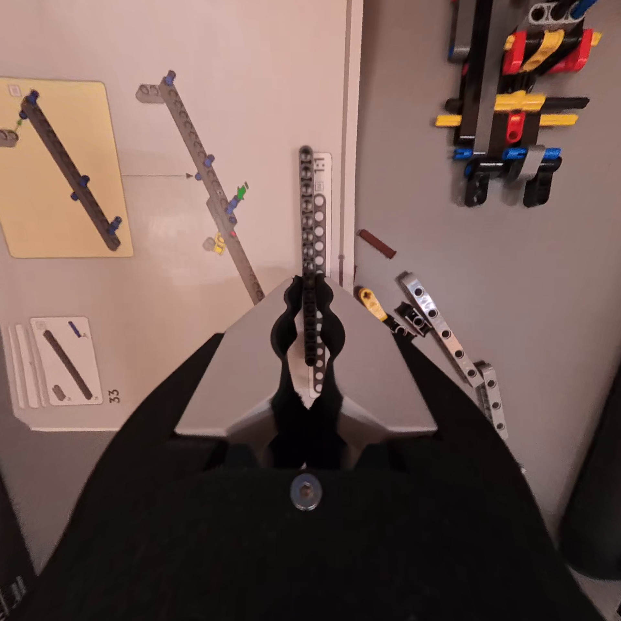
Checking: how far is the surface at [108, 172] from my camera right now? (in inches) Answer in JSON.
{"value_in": 5.3}
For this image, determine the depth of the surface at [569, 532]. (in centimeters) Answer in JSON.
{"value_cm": 18.9}
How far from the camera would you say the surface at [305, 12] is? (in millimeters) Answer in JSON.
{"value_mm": 115}
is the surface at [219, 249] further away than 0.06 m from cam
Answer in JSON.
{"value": true}
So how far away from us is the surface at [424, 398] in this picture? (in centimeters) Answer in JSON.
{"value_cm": 7.2}
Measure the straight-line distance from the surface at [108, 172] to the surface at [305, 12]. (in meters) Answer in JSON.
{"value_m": 0.121}
